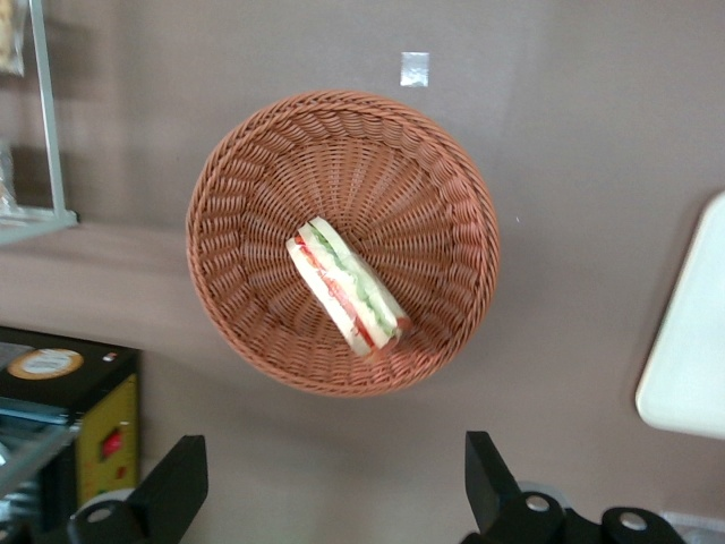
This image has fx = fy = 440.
> What distance is point 677,357 from the camera at, in centimetres? Tell me briefly.
From the viewpoint of this photo, point 677,357 is 47.2 cm away.
> camera to the worktop at 589,135 distance pls
Use centimetres. Tell me briefly.
Looking through the camera, the worktop at 589,135 is about 41.9 cm away.
> Would you say point 320,269 or point 476,366 is farther from the camera? Tell me briefly.
Given point 320,269 and point 476,366, the farther one from the lens is point 476,366.
> Looking at this photo, what's the depth of point 699,171, in centimetres? Tell me briefly.
The camera sees point 699,171 at a depth of 42.1 cm.
> What is the true 3D distance from the worktop at 589,135 to point 677,357, in centimetres? Tell me briefly.
The real-world distance between the worktop at 589,135 and point 677,357 is approximately 26.0 cm.
> What distance separates point 193,144 from point 320,269, in centimetres? Tell me briefly.
The vector from point 193,144 to point 320,269 has a length of 19.4 cm.
